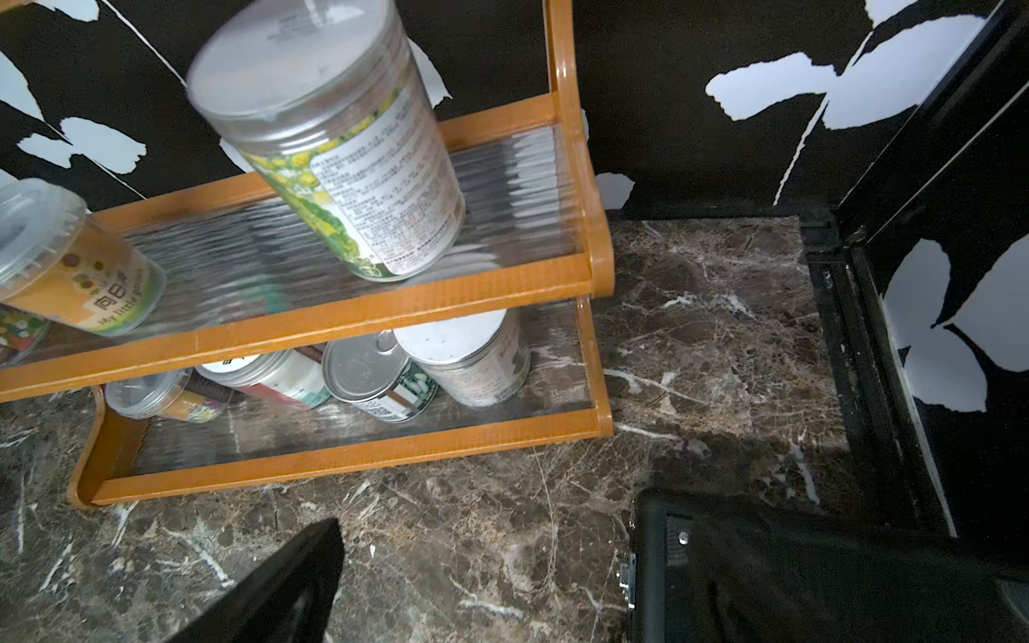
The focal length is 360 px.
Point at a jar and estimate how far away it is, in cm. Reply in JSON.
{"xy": [302, 81], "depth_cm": 12.4}
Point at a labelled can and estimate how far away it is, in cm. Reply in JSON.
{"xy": [373, 376], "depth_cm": 27.3}
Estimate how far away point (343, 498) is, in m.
0.317
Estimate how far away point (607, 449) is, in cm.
29.5
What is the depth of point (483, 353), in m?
0.230
